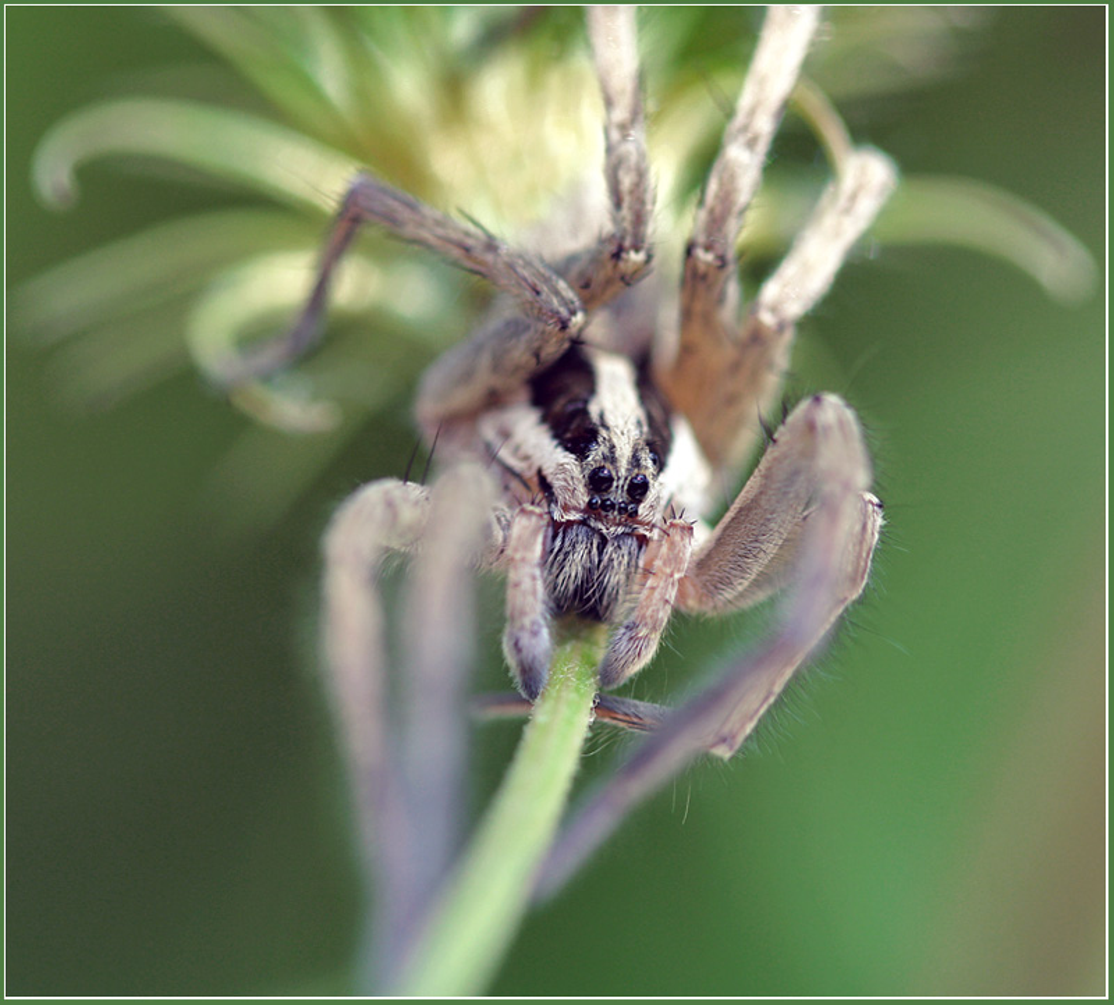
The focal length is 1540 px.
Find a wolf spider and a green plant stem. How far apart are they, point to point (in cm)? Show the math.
Wolf spider: pixel (627, 414), depth ≈ 4.5 cm
Green plant stem: pixel (508, 838), depth ≈ 3.6 cm
Offset across the image ≈ 1.1 cm
Depth offset = 4.5 − 3.6 = 0.9 cm
Distance = √(offset across the image² + depth offset²) = √(1.1² + 0.9²) = 1.4 cm
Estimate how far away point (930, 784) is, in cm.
6.5
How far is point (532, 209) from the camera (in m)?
0.058
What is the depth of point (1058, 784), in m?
0.063
